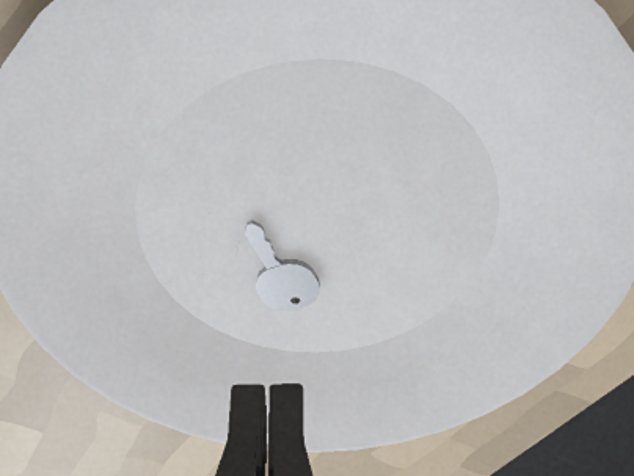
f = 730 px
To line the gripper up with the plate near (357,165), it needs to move 2.7 cm right.
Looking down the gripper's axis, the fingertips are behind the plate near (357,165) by 12.5 cm.
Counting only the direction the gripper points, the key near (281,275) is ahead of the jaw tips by 12.2 cm.
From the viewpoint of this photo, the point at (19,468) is 39.6 cm away.
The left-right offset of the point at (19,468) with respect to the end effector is 14.7 cm left.
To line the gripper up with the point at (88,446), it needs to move 10.5 cm left.
